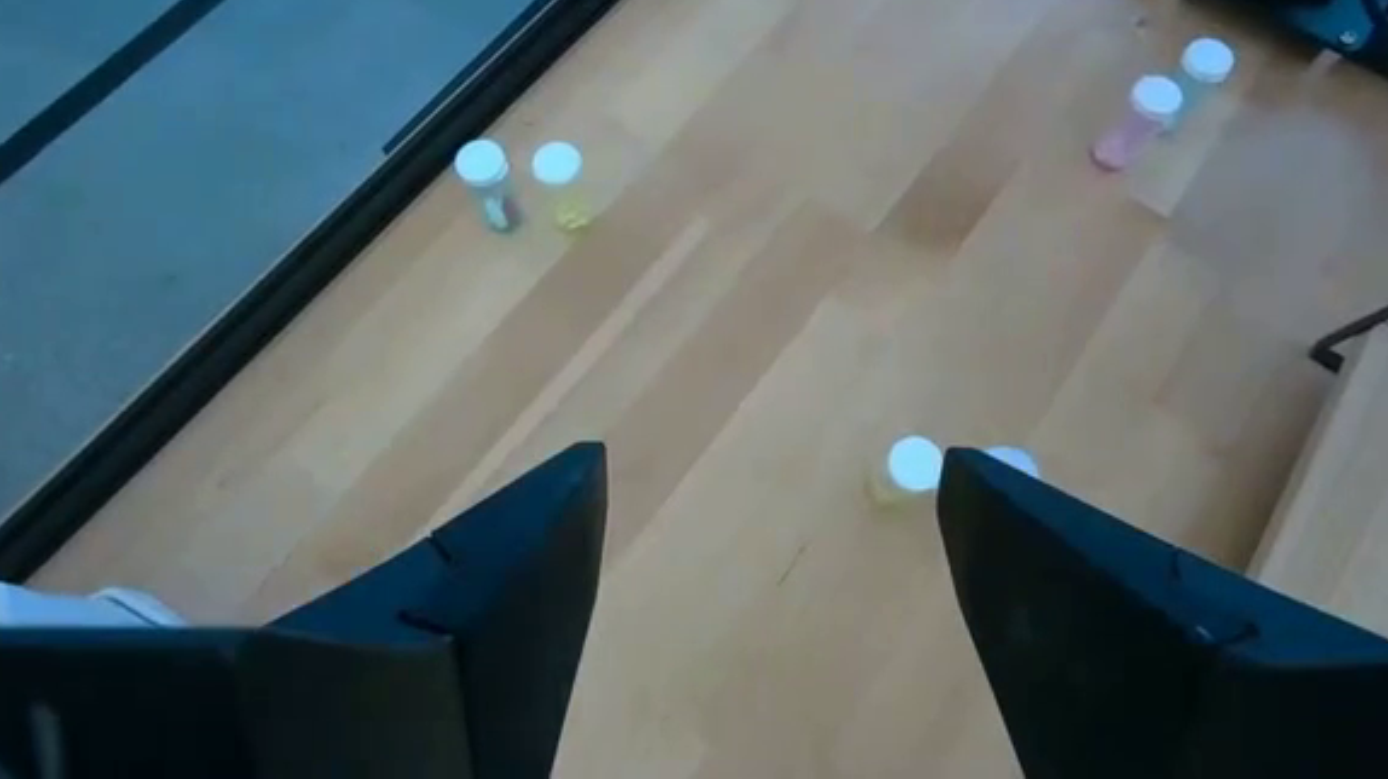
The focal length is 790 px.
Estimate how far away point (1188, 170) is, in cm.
50.1
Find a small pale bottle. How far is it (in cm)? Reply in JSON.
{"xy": [557, 160], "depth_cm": 43.0}
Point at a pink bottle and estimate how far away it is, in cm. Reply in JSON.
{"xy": [1120, 146], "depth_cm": 48.4}
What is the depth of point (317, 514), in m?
0.426
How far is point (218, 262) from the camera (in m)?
1.460
